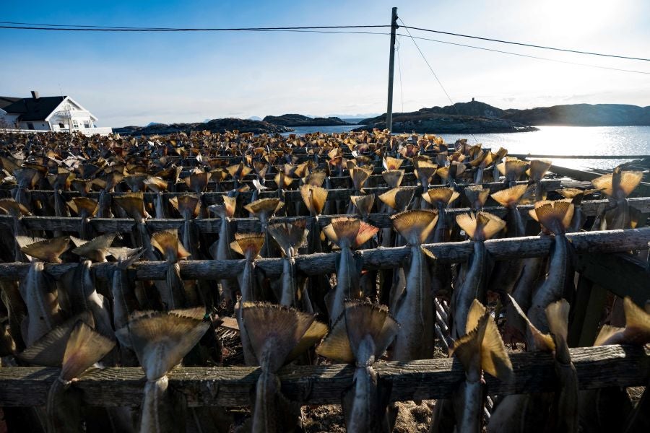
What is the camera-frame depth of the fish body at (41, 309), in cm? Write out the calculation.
Edges: (34, 261), (38, 339)
Real size across the line of sight ≈ 36.5 cm
Apparent size = √((38 − 34)² + (339 − 261)²) = 78 px
Focal length ≈ 330 px
Depth = focal length × real size / apparent size = 330 × 36.5 / 78 = 154.4 cm
